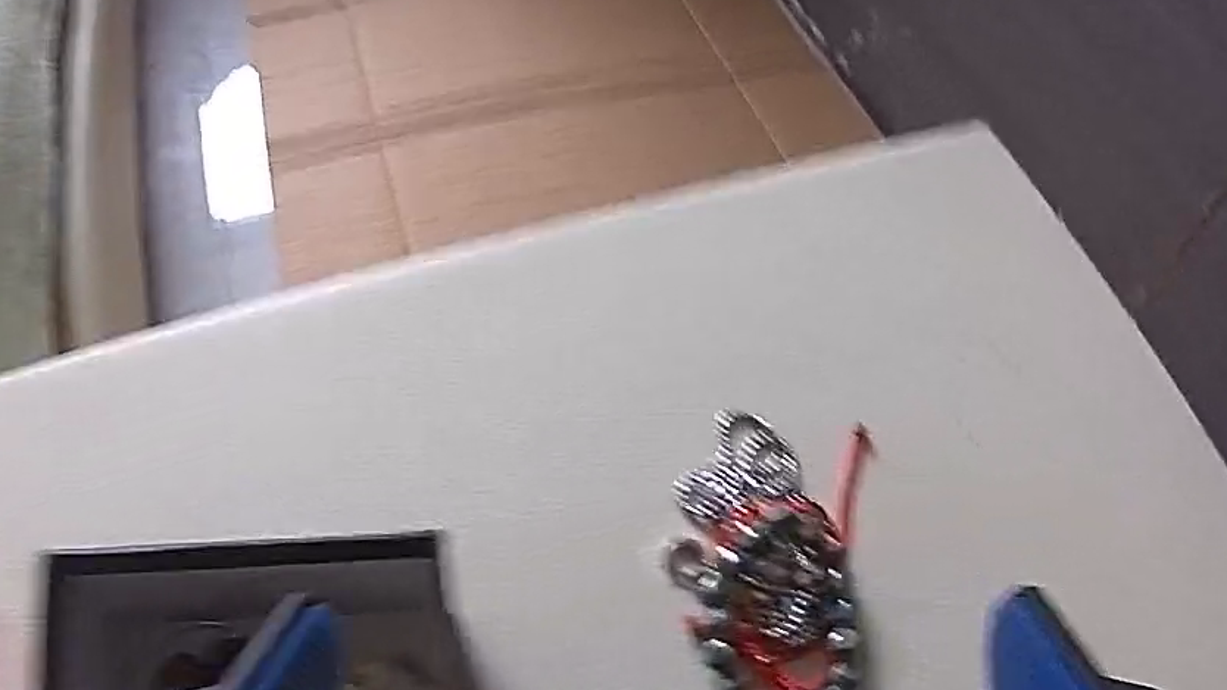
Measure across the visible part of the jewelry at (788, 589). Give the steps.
Physical span ≈ 5.3 cm
Edges: (677, 586), (852, 592)
Span in the image = √((852 − 677)² + (592 − 586)²) = 175 px
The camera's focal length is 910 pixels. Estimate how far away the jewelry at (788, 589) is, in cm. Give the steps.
Distance = focal length × physical span ÷ span in the image = 910 × 5.3 ÷ 175 = 27.6 cm
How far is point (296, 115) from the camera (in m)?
0.938
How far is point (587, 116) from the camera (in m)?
0.995
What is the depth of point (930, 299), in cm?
33.7
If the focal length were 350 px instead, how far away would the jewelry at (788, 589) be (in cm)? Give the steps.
Distance = focal length × physical span ÷ span in the image = 350 × 5.3 ÷ 175 = 10.6 cm
